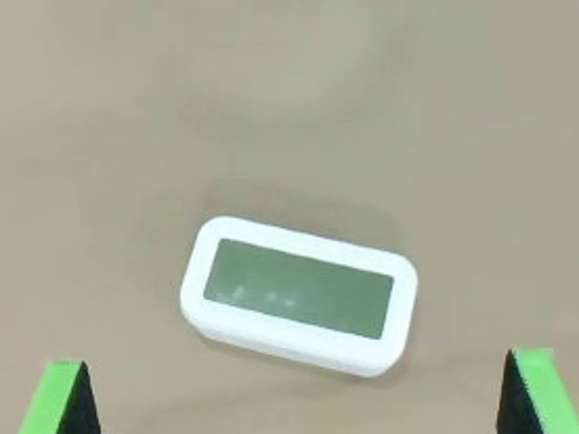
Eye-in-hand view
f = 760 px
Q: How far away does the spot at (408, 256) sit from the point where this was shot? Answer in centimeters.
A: 50.4 cm
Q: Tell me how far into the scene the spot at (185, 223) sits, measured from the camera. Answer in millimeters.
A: 519 mm
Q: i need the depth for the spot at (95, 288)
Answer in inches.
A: 19.8 in
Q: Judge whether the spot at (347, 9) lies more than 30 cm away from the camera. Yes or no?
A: yes
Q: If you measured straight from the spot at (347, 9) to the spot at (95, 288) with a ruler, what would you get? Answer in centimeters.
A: 28.8 cm
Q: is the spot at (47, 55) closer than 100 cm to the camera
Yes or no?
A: yes
